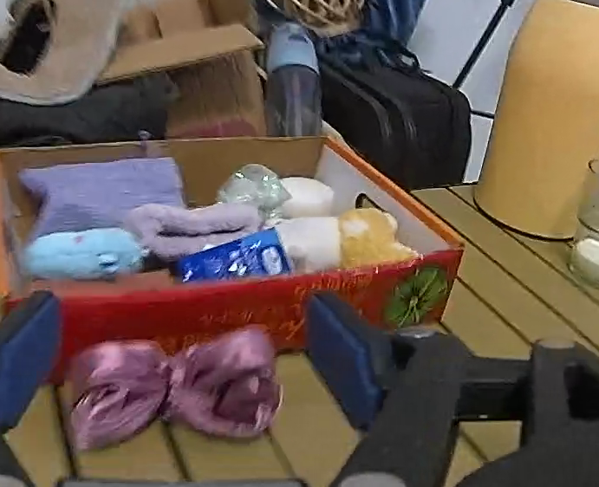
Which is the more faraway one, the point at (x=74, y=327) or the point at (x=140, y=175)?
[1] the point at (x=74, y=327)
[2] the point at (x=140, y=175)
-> 2
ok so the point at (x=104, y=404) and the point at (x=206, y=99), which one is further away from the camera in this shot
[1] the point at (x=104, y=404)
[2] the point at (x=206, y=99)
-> 2
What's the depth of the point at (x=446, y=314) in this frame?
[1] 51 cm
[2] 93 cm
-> 1
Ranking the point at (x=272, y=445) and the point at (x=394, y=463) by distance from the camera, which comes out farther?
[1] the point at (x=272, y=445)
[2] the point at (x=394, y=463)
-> 1
